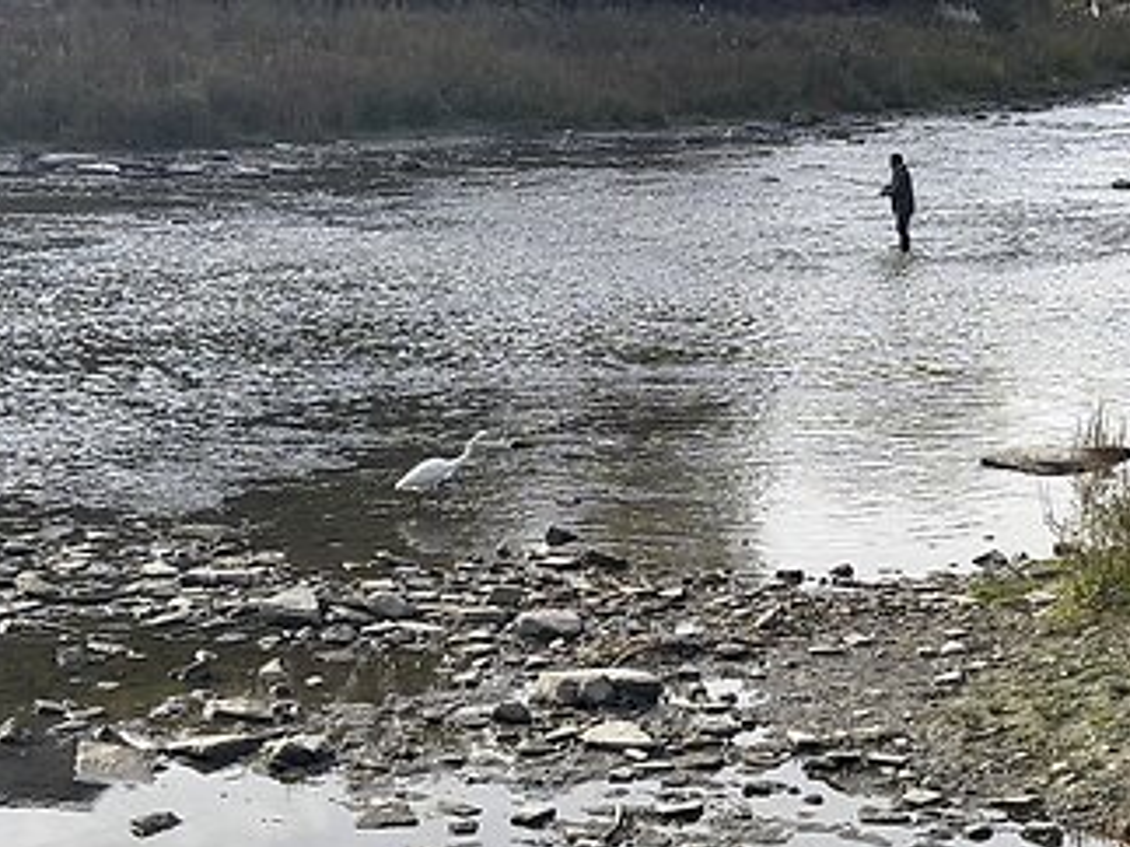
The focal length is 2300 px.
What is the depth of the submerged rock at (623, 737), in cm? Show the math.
Edges: (578, 739), (656, 739)
Physical size ≈ 32.0 cm
Size in the image = 656 - 578 = 78 px
Distance = focal length × physical size / size in the image = 2300 × 32.0 / 78 = 943.6 cm
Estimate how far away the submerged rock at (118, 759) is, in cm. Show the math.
Edges: (73, 760), (153, 768)
Physical size ≈ 32.9 cm
Size in the image = √((153 - 73)² + (768 - 760)²) = 80 px
Distance = focal length × physical size / size in the image = 2300 × 32.9 / 80 = 945.9 cm
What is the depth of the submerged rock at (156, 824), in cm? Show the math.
Edges: (130, 831), (179, 816)
Physical size ≈ 19.8 cm
Size in the image = √((179 - 130)² + (831 - 816)²) = 51 px
Distance = focal length × physical size / size in the image = 2300 × 19.8 / 51 = 892.9 cm
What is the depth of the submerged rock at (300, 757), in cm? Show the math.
Edges: (264, 758), (335, 751)
Physical size ≈ 29.6 cm
Size in the image = √((335 - 264)² + (758 - 751)²) = 71 px
Distance = focal length × physical size / size in the image = 2300 × 29.6 / 71 = 958.9 cm
